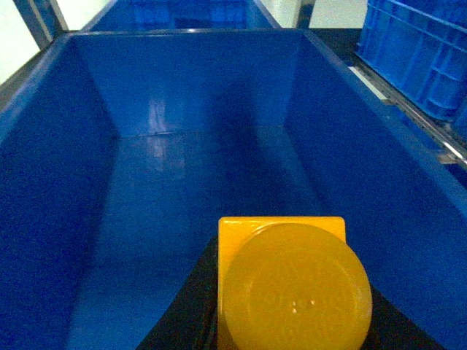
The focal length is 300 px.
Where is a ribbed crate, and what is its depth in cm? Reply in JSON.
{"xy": [416, 52], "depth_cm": 63.3}
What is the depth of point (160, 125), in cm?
51.2
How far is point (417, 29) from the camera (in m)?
0.625
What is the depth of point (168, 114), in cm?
49.9
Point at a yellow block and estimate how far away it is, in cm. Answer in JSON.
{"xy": [292, 285], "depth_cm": 6.3}
